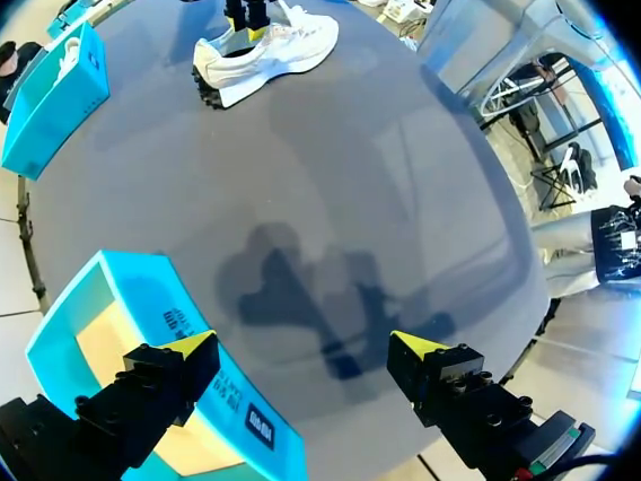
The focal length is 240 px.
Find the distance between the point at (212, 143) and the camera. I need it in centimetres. Around 31.6 cm
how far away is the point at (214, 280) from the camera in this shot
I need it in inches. Around 11.8 in
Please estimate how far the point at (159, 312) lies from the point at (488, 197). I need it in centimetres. Around 55.8 cm
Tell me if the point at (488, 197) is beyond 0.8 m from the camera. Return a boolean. False
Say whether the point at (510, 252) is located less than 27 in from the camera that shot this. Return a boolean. True
